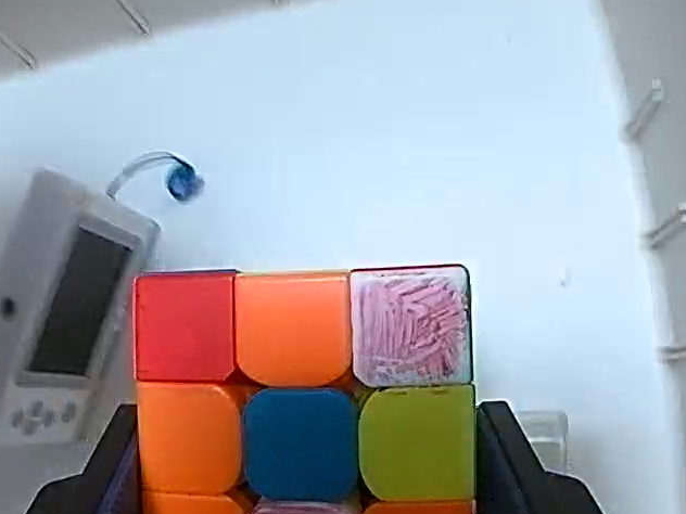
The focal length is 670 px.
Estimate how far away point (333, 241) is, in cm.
22.3
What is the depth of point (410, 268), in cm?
9.7
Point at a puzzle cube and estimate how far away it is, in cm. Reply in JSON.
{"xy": [416, 435], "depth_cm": 9.6}
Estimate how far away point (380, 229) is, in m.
0.22
